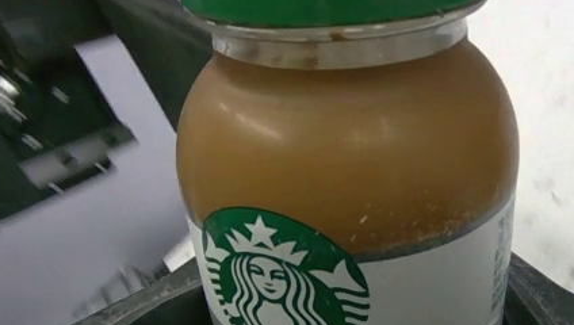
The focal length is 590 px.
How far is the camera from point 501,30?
687 millimetres

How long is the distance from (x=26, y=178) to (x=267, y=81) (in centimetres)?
19.9

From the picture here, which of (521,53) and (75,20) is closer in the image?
(75,20)

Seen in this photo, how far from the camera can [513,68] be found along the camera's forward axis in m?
0.632

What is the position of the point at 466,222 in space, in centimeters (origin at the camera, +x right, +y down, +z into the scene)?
(2.3, 0.8, 7.3)

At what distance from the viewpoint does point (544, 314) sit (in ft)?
0.287

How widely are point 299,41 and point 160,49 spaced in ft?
0.592

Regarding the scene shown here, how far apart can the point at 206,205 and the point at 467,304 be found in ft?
0.126

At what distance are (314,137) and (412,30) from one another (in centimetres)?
1.7

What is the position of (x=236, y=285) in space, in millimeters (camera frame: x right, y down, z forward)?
(-6, 16, 80)

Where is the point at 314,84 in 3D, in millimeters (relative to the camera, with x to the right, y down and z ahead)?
(4, -9, 70)

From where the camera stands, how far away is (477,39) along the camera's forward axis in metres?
0.701

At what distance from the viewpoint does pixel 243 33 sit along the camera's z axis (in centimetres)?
7.1

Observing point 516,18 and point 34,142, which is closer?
point 34,142

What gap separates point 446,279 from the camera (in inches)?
2.94

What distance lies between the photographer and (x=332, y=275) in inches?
2.84

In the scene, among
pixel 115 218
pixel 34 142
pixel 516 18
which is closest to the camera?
pixel 34 142

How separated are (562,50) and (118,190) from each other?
0.541m

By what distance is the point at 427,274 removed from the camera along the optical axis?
7.3 cm

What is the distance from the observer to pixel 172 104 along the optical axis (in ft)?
0.833

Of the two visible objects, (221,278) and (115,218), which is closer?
(221,278)

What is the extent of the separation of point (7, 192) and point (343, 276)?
202 mm

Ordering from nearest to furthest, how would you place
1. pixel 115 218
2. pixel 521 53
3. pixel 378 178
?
1. pixel 378 178
2. pixel 521 53
3. pixel 115 218
